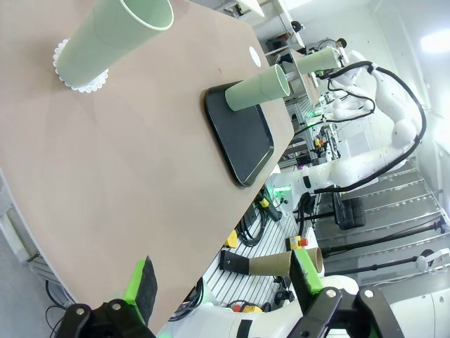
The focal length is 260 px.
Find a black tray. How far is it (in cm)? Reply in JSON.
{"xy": [241, 130], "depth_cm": 70.5}
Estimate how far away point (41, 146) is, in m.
0.246
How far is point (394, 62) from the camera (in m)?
3.542
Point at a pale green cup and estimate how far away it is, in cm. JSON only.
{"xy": [268, 86], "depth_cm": 58.2}
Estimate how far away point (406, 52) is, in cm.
303.8
